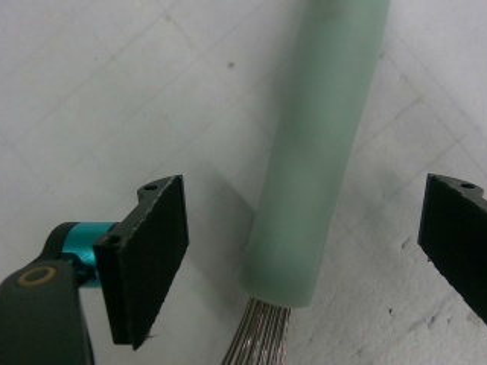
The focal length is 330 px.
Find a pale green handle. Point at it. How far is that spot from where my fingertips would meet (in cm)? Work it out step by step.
Where the fingertips would meet: pixel (295, 207), depth ≈ 11.2 cm
Pale green handle: pixel (341, 28), depth ≈ 9.1 cm
Ahead = object depth − fingertip depth = 9.1 − 11.2 = -2.1 cm
Right of the fingertips ≈ 1.1 cm
Down from the fingertips ≈ -5.1 cm
Total distance = √(ahead² + right² + down²) = √((-2.1)² + 1.1² + (-5.1)²) = 5.6 cm
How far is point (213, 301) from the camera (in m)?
0.112
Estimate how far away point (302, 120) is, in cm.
9.3
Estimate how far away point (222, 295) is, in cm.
11.2
